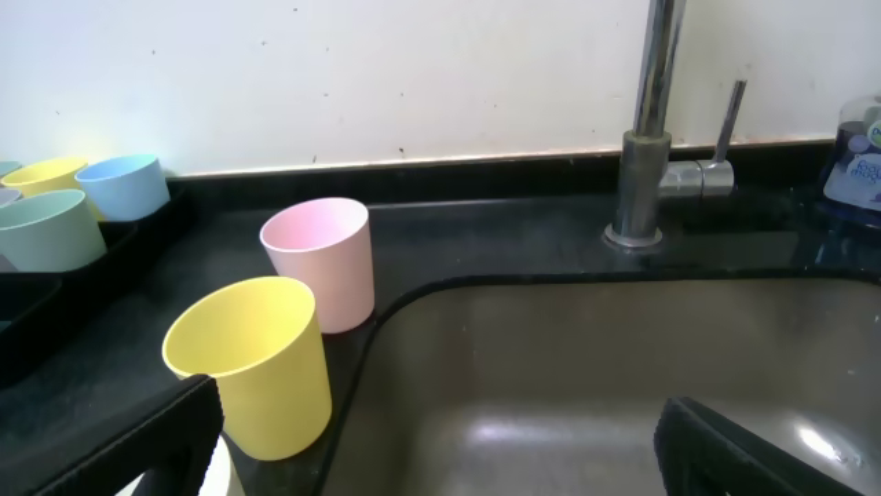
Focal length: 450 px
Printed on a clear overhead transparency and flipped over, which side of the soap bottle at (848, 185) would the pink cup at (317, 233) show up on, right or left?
Right.

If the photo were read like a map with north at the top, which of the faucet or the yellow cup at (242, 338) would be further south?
The yellow cup.

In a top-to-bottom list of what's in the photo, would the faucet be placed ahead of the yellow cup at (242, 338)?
Yes.

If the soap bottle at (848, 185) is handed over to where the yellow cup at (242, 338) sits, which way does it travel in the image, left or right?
Left.

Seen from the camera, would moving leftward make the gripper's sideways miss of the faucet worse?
Yes.

